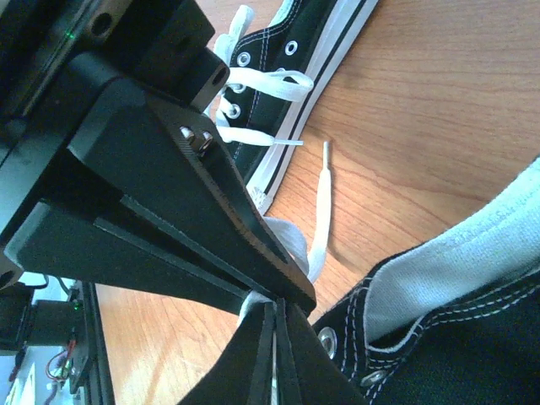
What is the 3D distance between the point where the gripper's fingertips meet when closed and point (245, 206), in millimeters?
38

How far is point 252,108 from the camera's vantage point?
0.223m

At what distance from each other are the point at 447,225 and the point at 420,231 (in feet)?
0.039

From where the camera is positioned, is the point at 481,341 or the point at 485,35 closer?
the point at 481,341

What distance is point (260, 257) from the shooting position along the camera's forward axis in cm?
8.9

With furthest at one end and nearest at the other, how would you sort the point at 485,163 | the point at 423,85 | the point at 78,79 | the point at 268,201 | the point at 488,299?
the point at 268,201 → the point at 423,85 → the point at 485,163 → the point at 488,299 → the point at 78,79

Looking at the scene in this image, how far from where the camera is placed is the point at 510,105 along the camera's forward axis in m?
0.135

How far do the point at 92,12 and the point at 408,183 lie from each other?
14.1 cm

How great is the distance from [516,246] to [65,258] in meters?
0.110

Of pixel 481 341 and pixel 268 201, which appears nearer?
pixel 481 341

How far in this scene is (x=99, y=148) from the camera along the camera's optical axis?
70mm

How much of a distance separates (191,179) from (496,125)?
131 mm

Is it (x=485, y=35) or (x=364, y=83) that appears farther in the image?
(x=364, y=83)

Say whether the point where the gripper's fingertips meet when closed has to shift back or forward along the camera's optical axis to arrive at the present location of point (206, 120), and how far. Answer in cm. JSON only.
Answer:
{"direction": "forward", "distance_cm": 2.6}

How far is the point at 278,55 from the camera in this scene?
21.1 centimetres

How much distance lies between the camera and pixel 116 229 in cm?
8.0

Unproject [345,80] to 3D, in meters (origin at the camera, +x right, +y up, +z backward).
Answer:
(0.048, 0.078, -0.211)

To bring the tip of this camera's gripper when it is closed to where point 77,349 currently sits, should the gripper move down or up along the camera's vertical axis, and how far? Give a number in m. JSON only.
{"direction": "down", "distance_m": 0.167}

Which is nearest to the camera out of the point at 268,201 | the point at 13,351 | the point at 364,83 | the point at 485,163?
the point at 485,163

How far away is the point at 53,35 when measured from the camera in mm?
72

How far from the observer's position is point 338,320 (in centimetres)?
9.9

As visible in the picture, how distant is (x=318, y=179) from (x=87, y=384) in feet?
1.333

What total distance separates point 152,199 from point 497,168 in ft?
0.434

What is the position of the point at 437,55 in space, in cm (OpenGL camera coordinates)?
(8.5, 7.5, -16.6)

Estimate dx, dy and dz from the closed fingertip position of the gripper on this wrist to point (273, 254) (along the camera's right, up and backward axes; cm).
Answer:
(0.0, 1.8, -0.2)

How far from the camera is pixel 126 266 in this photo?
82 mm

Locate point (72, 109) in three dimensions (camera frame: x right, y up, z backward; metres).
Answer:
(-0.042, 0.019, -0.069)
